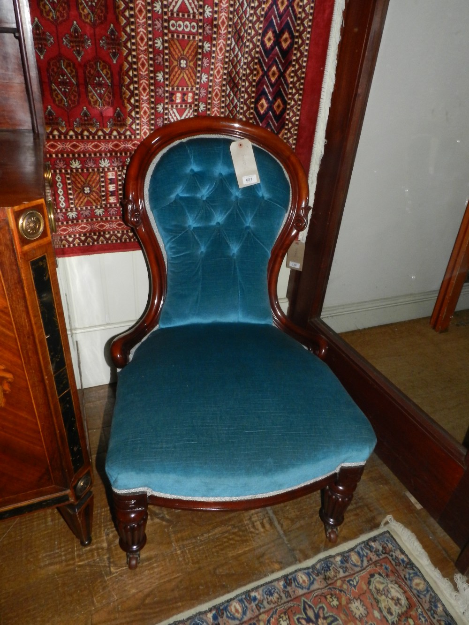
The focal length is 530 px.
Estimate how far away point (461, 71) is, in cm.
144.7
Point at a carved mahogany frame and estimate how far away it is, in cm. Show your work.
Position in the image: (155, 304)
Opposite edges: (204, 116), (232, 508)
Apparent span = √((232 − 204)² + (508 − 116)²) = 393 px
Physical span ≈ 93.1 cm
Depth = focal length × physical span / apparent span = 530 × 93.1 / 393 = 125.6 cm
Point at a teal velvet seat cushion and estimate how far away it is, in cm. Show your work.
Position in the image: (230, 414)
Opposite edges: (114, 414), (367, 420)
Apparent span = √((367 − 114)² + (420 − 414)²) = 253 px
Physical span ≈ 51.1 cm
Depth = focal length × physical span / apparent span = 530 × 51.1 / 253 = 107.0 cm
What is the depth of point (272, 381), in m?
1.130
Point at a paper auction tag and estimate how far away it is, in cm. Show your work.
Position in the image: (245, 163)
Opposite edges: (239, 139), (249, 185)
Apparent span = √((249 − 239)² + (185 − 139)²) = 47 px
Physical span ≈ 11.4 cm
Depth = focal length × physical span / apparent span = 530 × 11.4 / 47 = 128.6 cm
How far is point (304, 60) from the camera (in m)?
1.388
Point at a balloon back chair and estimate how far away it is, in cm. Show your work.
Position in the image: (221, 342)
Opposite edges: (202, 116), (237, 508)
Apparent span = √((237 − 202)² + (508 − 116)²) = 394 px
Physical span ≈ 89.1 cm
Depth = focal length × physical span / apparent span = 530 × 89.1 / 394 = 119.9 cm
